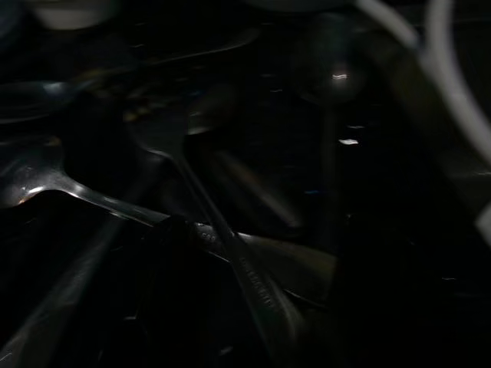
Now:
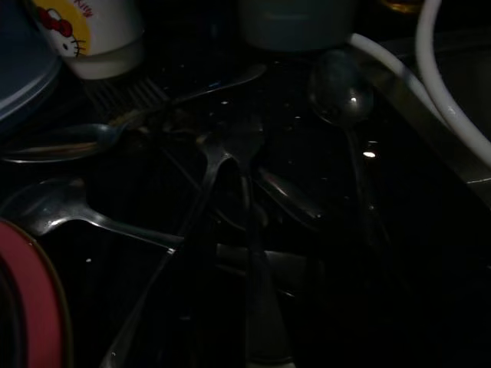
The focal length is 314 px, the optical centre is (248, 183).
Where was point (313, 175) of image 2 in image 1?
[278, 163]
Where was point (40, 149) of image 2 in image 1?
out of view
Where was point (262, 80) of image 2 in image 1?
[246, 43]
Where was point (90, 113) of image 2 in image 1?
[49, 68]
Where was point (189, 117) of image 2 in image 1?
[155, 82]
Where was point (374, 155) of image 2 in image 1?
[355, 142]
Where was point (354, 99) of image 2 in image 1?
[343, 74]
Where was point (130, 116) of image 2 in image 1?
[91, 76]
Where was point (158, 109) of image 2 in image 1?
[123, 69]
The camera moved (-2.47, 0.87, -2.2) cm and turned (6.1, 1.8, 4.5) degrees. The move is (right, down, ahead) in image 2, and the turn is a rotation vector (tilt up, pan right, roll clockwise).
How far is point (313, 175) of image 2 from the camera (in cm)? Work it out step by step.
In image 1: (278, 163)
Lens distortion: small
With the camera's turn undone = (278, 163) rotated by (-6.1, -1.8, -4.5) degrees = (268, 195)
Shift in x = 268 − 313 = -45 px
Pixels from centre = 268 − 248 = 20 px
Depth = (focal length × move right − pixels from centre × move ahead) / shift = (314 × (-2.47) − 20 × (-2.2)) / (-45) = (-775.58 − (-44)) / (-45) = -731.58 / (-45) = 16.3 cm
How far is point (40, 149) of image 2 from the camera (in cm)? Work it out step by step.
In image 1: out of view, so can't triangulate
Depth ≈ 19.1 cm
